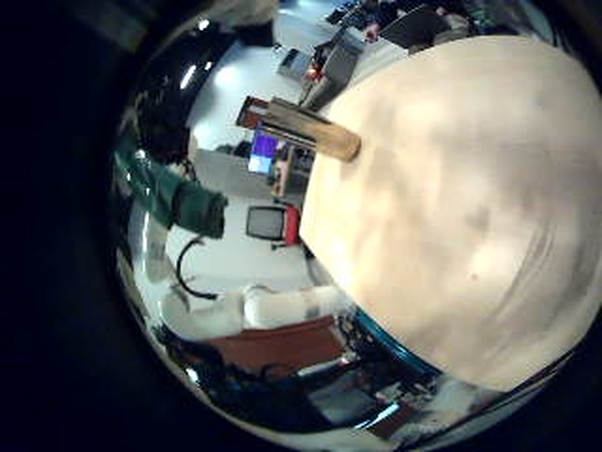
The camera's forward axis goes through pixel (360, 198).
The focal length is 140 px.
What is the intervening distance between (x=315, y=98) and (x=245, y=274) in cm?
339.3

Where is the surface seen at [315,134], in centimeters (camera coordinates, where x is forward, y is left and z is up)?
(33.6, 12.1, 16.6)

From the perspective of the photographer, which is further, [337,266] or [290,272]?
[290,272]

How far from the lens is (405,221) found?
269mm

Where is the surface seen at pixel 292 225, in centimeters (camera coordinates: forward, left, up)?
(157.2, 82.9, -31.3)

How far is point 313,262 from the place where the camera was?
193.2 cm

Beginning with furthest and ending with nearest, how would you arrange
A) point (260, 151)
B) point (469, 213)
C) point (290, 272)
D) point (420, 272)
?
point (290, 272) → point (260, 151) → point (420, 272) → point (469, 213)

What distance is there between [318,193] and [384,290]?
18.07 inches

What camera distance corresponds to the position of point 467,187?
19.2cm

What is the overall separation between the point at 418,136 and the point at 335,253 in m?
0.401

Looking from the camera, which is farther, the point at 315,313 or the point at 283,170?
the point at 283,170

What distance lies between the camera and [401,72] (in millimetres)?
335

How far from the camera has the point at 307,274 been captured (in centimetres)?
192.9

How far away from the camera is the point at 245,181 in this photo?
2.010 metres

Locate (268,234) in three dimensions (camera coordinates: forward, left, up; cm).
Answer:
(164.6, 125.5, -47.6)

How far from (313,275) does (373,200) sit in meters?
2.090

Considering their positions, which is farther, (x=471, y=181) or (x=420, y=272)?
(x=420, y=272)

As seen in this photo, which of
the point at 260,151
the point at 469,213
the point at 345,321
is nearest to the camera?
the point at 469,213

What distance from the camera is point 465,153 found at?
198mm

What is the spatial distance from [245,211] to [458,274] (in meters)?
2.729

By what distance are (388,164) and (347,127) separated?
29.7 centimetres

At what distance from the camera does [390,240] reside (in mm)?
288

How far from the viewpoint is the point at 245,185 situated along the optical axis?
79.50 inches
